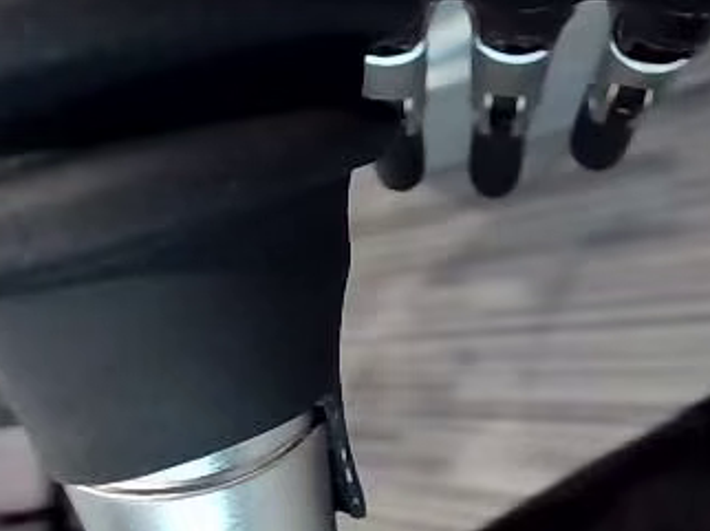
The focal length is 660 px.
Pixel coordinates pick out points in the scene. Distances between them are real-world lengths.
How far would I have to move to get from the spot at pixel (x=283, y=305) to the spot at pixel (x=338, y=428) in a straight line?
roughly 20 millimeters

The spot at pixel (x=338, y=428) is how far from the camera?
roughly 75 millimeters

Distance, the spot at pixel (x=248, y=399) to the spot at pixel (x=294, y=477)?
roughly 11 millimeters

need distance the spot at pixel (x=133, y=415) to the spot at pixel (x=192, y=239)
roughly 18 millimeters

